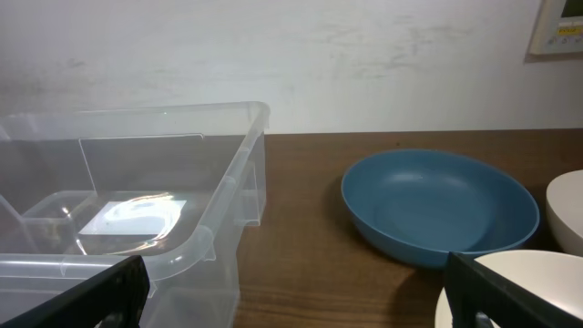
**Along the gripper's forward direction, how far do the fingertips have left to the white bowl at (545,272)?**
~0.111 metres

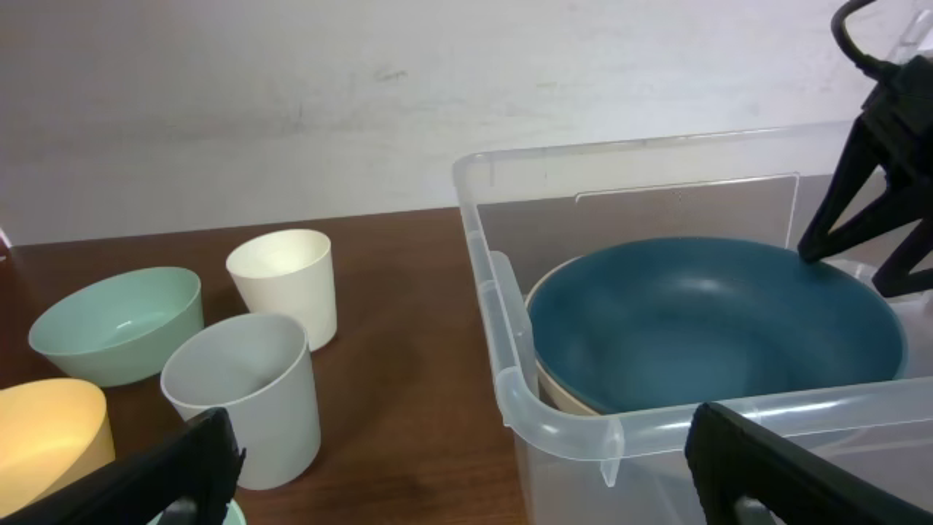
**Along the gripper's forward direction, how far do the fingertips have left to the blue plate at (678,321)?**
~0.227 metres

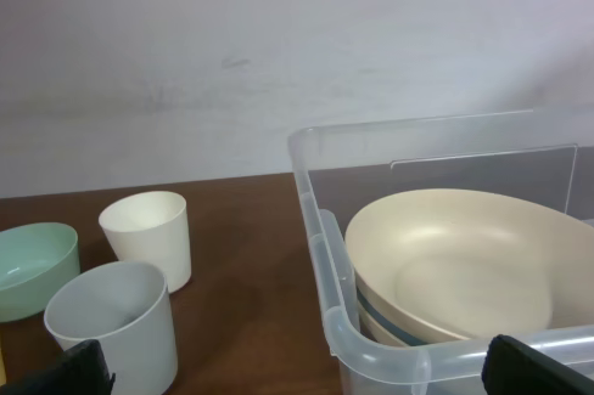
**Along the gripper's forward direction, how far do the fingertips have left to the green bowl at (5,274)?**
~0.275 metres

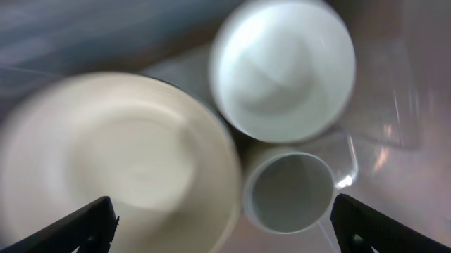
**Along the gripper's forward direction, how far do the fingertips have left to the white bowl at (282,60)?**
~0.175 metres

